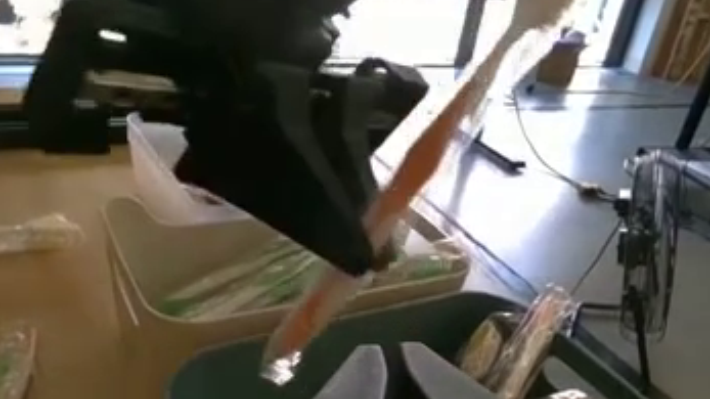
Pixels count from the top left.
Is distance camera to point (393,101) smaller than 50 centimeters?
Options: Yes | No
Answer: Yes
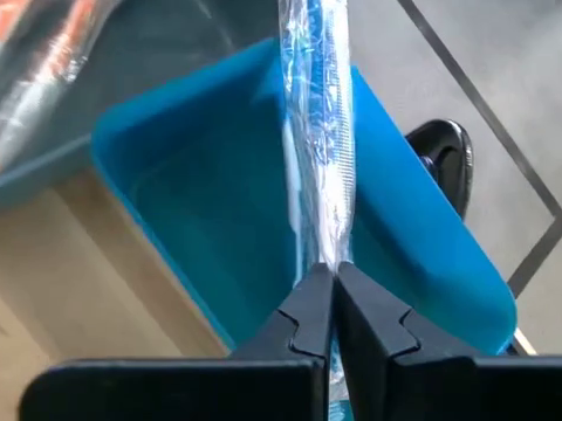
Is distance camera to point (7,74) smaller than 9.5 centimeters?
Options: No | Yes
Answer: No
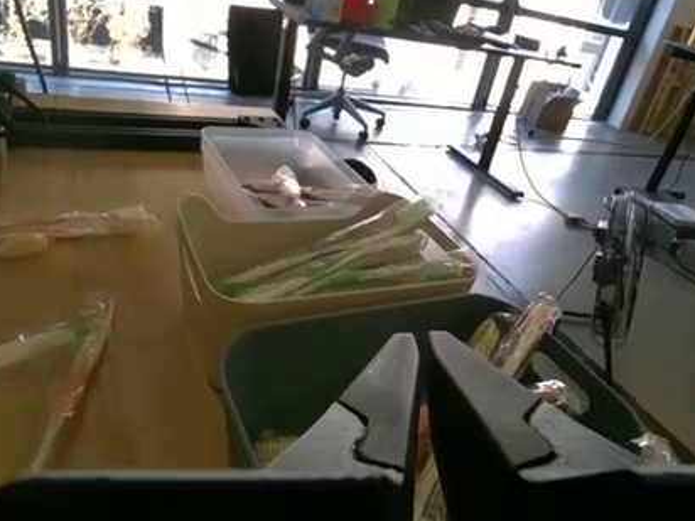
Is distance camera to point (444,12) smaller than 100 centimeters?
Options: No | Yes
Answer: No
